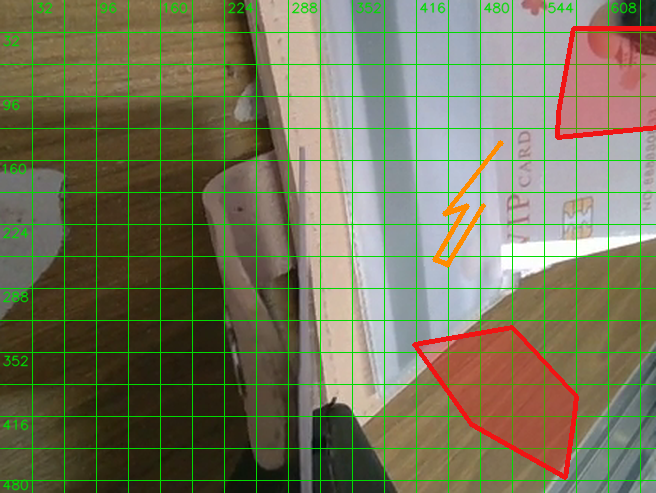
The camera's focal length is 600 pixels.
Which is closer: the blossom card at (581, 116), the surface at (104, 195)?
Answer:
The surface at (104, 195)
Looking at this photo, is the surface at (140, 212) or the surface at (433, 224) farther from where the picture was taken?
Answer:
The surface at (433, 224)
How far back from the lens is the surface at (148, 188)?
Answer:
Approx. 8.6 centimetres
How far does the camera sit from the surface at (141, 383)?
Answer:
Approx. 9.1 centimetres
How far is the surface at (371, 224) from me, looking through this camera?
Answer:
Approx. 11.6 centimetres
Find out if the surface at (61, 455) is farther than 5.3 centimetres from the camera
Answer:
Yes
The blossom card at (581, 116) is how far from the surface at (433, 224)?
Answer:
Approx. 4.9 centimetres
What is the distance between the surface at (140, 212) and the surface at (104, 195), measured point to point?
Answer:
Approx. 0.6 centimetres
